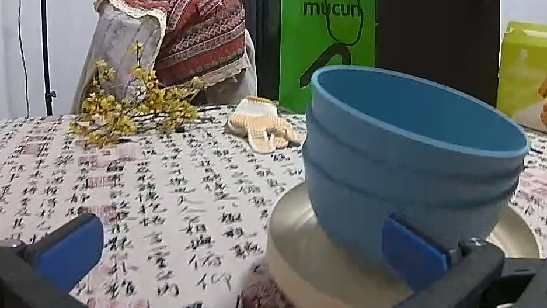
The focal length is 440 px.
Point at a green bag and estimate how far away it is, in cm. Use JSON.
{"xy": [329, 9], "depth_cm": 81.9}
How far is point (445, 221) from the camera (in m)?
0.21
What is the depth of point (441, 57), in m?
0.82
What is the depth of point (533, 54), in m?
0.69
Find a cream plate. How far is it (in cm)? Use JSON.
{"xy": [333, 272], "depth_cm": 27.8}
